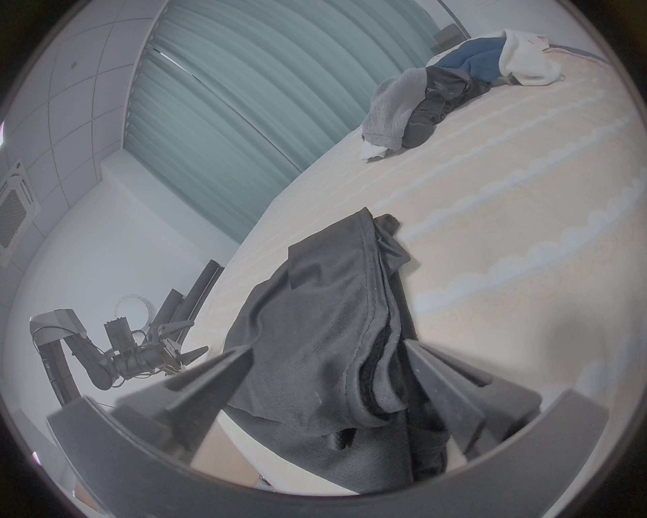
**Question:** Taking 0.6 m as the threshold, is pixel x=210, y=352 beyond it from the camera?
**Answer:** no

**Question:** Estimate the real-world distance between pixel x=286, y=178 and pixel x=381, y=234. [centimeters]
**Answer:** approximately 174.1 cm

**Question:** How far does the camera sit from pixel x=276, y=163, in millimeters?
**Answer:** approximately 1540 mm

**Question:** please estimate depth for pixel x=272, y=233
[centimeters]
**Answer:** approximately 58.6 cm

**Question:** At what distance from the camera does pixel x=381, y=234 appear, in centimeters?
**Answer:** approximately 15.4 cm

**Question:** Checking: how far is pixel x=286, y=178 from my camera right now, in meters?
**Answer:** approximately 1.648 m

